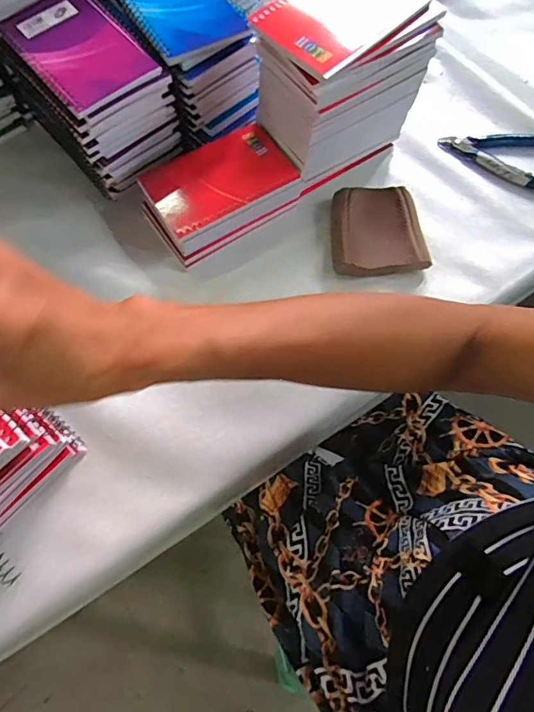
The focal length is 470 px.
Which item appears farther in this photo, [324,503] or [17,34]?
[324,503]

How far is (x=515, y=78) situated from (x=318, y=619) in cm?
62.4

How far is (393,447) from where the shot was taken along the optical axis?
59.0 cm

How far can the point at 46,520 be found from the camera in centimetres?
35.5

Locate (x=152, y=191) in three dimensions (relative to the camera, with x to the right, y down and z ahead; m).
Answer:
(-0.105, -0.151, 0.426)

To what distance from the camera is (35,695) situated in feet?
3.234

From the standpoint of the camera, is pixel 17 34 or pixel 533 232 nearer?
pixel 17 34

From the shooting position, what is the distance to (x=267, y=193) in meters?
0.431

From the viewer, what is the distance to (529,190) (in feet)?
1.610

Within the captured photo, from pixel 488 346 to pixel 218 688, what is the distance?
3.599 ft

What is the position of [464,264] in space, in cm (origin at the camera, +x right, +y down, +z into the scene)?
(18.9, -8.9, 45.3)

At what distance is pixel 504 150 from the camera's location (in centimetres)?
50.1

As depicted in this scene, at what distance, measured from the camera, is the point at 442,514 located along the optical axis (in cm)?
43.3

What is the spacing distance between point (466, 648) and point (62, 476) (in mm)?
333

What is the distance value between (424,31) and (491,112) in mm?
197

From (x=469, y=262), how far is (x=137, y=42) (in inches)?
14.08

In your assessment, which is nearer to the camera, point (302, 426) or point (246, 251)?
point (302, 426)

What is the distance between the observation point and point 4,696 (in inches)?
37.87

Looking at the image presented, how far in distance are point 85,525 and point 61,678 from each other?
0.902 meters

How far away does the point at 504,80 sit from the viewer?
1.775 feet

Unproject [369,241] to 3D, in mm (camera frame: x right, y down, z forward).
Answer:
(95, -107, 436)

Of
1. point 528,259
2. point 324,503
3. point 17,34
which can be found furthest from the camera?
point 324,503

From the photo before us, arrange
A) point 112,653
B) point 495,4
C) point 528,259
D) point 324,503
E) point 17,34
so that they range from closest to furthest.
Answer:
point 17,34
point 528,259
point 324,503
point 495,4
point 112,653
